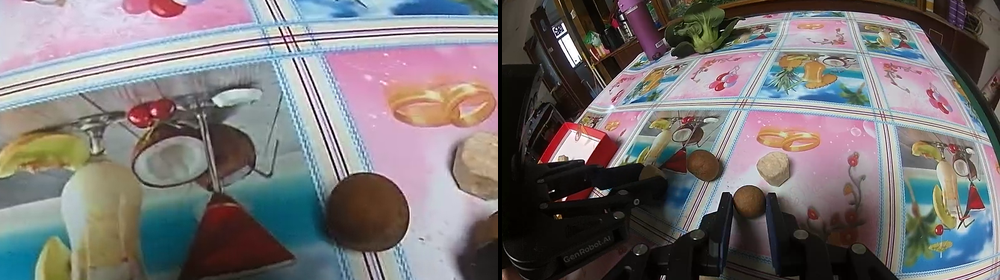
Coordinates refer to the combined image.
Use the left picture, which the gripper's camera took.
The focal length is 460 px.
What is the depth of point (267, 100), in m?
0.16
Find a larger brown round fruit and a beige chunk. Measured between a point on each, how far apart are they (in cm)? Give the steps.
Larger brown round fruit: pixel (368, 213), depth ≈ 11.6 cm
Beige chunk: pixel (485, 164), depth ≈ 13.0 cm
Offset across the image ≈ 5.1 cm
Depth offset = 13.0 − 11.6 = 1.4 cm
Distance = √(offset across the image² + depth offset²) = √(5.1² + 1.4²) = 5.3 cm
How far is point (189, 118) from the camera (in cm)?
15.7
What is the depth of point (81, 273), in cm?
13.2
